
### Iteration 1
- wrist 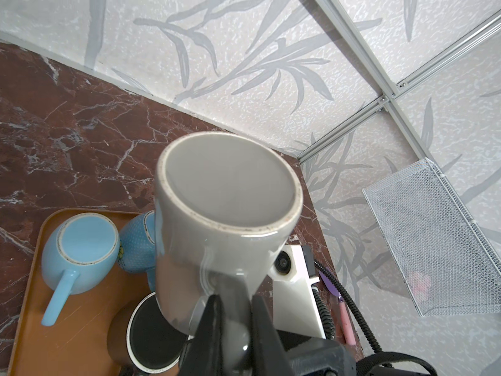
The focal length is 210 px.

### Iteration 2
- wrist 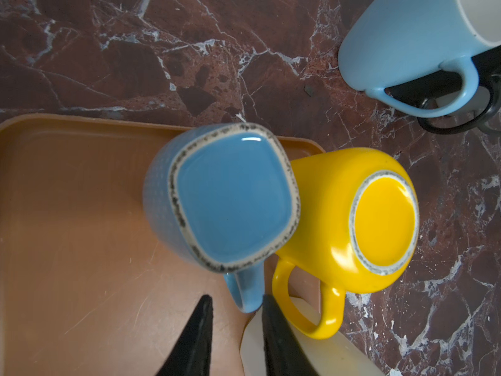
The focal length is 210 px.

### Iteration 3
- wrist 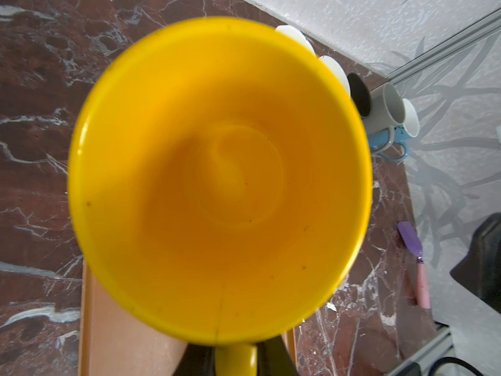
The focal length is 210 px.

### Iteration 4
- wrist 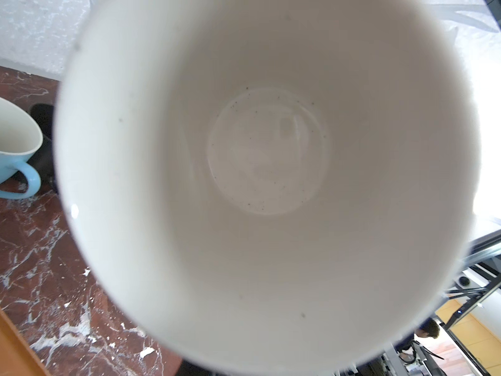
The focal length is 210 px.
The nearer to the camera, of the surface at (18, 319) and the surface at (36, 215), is the surface at (18, 319).
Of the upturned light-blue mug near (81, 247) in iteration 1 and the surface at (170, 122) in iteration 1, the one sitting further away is the surface at (170, 122) in iteration 1.
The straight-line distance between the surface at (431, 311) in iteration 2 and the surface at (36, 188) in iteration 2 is 0.45m.
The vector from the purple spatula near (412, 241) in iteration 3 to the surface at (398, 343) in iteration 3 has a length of 0.24m.
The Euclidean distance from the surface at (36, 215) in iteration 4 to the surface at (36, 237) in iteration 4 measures 0.04m.
